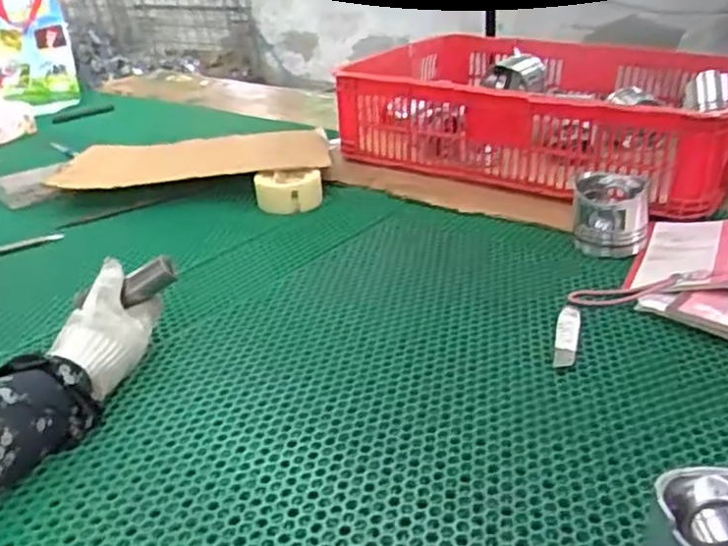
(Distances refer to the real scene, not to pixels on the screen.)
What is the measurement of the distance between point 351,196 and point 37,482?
0.602m

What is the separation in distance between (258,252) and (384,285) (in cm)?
18.4

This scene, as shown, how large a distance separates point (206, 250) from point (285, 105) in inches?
28.23

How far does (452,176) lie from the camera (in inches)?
42.09

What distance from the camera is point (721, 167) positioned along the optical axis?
2.872 ft

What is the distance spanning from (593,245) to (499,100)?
0.857ft

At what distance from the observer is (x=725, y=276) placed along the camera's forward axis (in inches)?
27.94

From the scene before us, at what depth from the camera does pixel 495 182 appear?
1031 millimetres

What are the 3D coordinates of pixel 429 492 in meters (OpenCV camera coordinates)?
(0.049, 0.163, 0.518)

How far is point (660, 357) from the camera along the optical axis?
648mm

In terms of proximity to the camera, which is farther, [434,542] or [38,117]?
[38,117]

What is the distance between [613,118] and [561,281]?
0.263 meters

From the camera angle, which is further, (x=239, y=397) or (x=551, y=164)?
(x=551, y=164)

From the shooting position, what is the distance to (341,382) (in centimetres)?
64.7

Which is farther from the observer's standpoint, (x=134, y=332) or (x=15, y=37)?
(x=15, y=37)

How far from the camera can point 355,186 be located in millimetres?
1063

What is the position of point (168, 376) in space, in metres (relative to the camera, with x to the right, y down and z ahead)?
(-0.187, 0.099, 0.670)

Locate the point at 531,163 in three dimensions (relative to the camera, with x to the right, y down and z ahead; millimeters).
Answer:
(237, -156, 987)

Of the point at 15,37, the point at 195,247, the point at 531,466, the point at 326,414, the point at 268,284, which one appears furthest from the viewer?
the point at 15,37

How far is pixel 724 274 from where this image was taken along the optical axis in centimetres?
71.4

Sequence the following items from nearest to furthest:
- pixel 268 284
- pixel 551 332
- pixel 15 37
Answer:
pixel 551 332 → pixel 268 284 → pixel 15 37

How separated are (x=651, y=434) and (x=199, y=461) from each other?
365 mm

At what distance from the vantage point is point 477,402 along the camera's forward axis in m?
0.610
